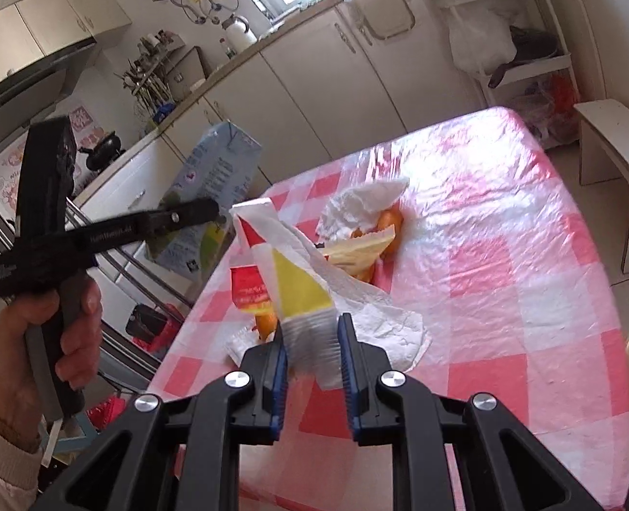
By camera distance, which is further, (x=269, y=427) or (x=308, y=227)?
(x=308, y=227)

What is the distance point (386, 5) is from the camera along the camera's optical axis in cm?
67.6

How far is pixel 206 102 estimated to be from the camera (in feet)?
3.99

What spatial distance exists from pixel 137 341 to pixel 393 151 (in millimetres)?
982

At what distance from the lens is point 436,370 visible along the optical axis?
18.2 cm

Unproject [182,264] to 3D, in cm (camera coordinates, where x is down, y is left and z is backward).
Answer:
(0.8, 10.3, -21.6)

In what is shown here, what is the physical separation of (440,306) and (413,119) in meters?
1.08

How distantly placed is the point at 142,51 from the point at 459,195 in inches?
86.17

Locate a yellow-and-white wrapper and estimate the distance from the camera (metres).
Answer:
[289,275], 0.120 metres

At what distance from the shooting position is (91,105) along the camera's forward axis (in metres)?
1.44

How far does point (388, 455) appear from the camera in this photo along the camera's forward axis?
155 millimetres

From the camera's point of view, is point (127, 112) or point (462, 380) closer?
point (462, 380)

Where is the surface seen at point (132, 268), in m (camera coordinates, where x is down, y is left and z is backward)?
(0.062, 0.812, -1.151)

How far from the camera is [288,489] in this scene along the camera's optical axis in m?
0.17

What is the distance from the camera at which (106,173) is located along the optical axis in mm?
1095

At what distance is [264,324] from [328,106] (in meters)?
1.10

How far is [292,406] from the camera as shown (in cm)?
22.4

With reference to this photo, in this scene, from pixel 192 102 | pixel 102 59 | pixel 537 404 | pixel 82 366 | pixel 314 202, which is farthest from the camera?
pixel 102 59
